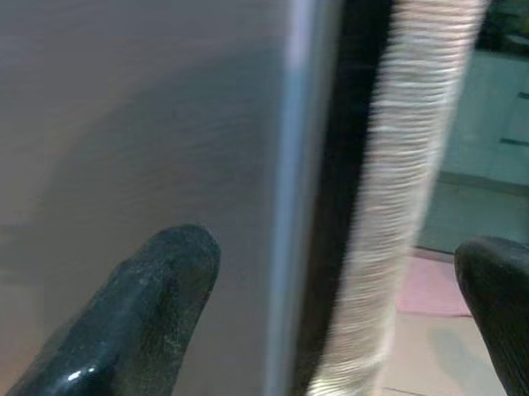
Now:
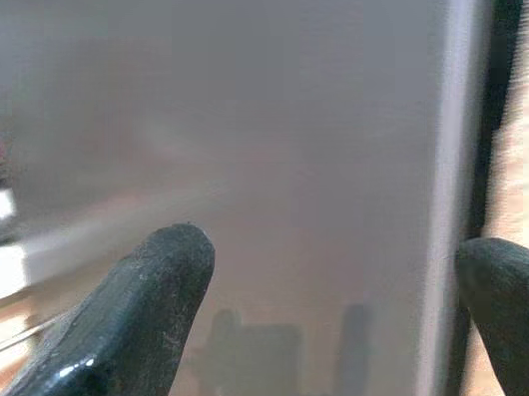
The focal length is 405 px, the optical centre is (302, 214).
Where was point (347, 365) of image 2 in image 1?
hidden
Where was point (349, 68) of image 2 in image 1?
out of view
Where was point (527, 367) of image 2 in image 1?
on the gripper
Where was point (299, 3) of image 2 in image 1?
out of view
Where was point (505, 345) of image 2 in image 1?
on the gripper
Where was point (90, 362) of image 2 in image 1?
on the gripper
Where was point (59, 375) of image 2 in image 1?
on the gripper
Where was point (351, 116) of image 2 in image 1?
out of view
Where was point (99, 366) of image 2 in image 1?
on the gripper
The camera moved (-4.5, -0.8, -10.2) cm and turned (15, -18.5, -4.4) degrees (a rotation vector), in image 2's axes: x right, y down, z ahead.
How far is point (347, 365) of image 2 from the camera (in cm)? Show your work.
Match in image 1: hidden, so can't triangulate
Depth ~ 23.4 cm
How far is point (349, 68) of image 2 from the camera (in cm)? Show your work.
Match in image 1: out of view, so can't triangulate
Depth ~ 17.8 cm
